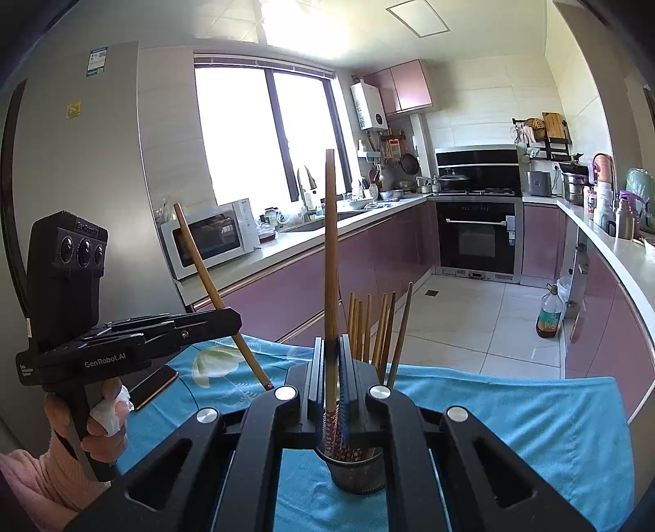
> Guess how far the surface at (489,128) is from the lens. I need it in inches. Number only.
70.8
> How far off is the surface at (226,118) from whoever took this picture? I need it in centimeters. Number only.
136.1
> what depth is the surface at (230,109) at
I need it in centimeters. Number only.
136.2
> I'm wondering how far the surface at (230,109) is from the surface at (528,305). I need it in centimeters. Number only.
268.1
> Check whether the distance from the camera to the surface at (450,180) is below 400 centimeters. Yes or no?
Yes
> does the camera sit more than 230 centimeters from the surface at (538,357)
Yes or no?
No
